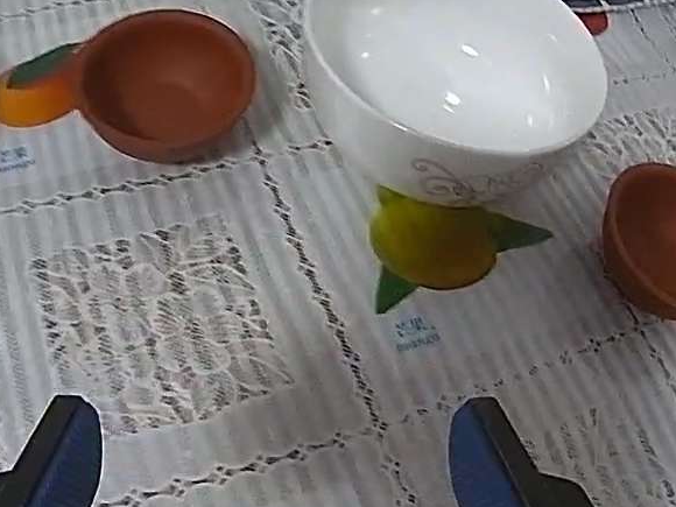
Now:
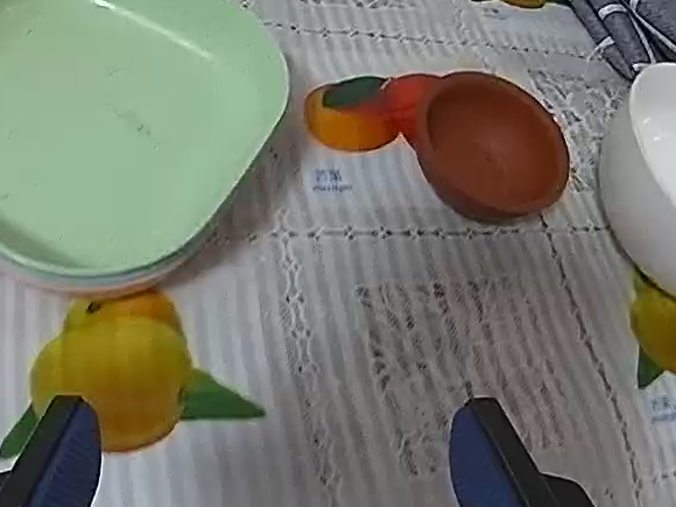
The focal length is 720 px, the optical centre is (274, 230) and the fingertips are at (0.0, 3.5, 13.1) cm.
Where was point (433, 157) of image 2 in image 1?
[98, 109]
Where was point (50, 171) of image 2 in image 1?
out of view
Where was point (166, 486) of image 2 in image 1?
out of view
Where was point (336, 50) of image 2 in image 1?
[36, 28]
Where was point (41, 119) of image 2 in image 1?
out of view
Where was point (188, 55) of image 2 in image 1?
out of view
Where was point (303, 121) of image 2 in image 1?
out of view
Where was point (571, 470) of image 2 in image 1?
[278, 423]
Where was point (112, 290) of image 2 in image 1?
out of view
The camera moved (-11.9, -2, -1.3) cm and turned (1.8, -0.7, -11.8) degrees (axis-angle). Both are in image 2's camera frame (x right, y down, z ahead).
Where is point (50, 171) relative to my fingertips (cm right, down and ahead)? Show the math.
Same point in image 1: out of view, so can't triangulate
Estimated depth ≈ 25.4 cm
Right of the camera ≈ -8.2 cm
Down from the camera ≈ -2.1 cm
From the fingertips = (right, down, depth) − fingertips = (-8.2, -2.1, 25.4) − (0.0, 3.5, 13.1) = (-8.2, -5.6, 12.3) cm
Between the fingers? no
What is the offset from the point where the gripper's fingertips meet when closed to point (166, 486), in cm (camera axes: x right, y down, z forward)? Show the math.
Same point in image 1: out of view, so can't triangulate
Estimated depth ≈ 21.3 cm
Right of the camera ≈ -3.4 cm
Down from the camera ≈ 8.0 cm
From the fingertips = (right, down, depth) − fingertips = (-3.4, 8.0, 21.3) − (0.0, 3.5, 13.1) = (-3.4, 4.5, 8.2) cm
Between the fingers? no
